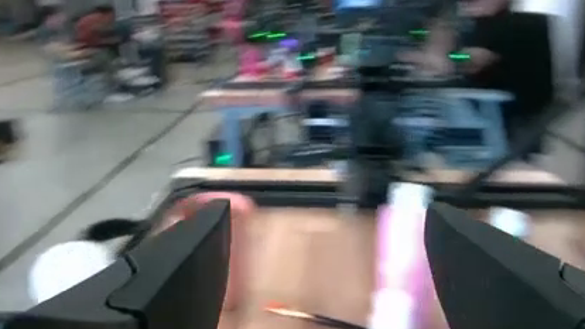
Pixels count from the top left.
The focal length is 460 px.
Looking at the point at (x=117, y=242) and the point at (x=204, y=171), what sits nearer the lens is the point at (x=117, y=242).
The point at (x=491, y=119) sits 213.9 centimetres from the camera.
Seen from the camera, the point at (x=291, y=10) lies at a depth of 216.0 centimetres.
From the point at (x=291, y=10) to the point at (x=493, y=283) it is 221.6 centimetres.
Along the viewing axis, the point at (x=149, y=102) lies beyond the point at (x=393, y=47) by 469.8 centimetres.
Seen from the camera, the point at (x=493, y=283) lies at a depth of 7.7 centimetres.
